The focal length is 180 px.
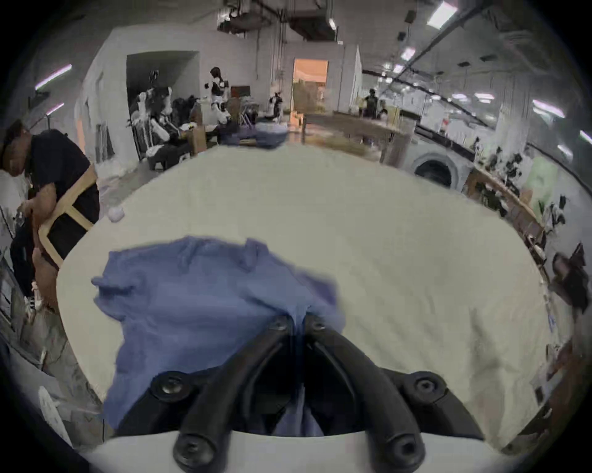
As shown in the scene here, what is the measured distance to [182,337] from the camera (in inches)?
5.46

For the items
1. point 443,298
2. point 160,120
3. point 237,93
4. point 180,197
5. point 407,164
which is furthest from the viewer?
point 237,93

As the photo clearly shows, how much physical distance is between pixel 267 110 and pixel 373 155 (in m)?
2.739

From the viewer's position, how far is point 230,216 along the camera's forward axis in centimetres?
34.8

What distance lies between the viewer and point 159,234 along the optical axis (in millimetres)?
293

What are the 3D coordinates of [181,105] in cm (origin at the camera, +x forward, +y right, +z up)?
(267.5, -259.8, 299.4)

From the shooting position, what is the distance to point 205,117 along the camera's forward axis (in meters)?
3.383

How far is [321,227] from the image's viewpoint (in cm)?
34.9

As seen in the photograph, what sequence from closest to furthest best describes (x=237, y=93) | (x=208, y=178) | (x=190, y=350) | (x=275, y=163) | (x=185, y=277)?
(x=190, y=350), (x=185, y=277), (x=208, y=178), (x=275, y=163), (x=237, y=93)

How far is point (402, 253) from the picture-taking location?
0.317 m

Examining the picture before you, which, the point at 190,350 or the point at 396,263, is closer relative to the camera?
the point at 190,350

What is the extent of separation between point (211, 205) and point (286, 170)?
0.274 meters

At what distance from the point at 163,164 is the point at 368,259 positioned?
2706 millimetres

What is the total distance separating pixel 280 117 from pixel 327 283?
3894 millimetres

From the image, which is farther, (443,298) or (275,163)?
(275,163)

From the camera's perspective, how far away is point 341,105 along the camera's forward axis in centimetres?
454.9

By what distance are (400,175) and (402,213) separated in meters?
0.386

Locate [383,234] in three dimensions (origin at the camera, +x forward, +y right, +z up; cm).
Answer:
(35.3, 19.0, 0.6)

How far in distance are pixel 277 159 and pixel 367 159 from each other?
0.468 m

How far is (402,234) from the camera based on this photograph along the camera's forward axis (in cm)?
36.1

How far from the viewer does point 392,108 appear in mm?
4683

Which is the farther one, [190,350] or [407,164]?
[407,164]

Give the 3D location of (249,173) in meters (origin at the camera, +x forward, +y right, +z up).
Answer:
(0.500, -0.142, 0.194)
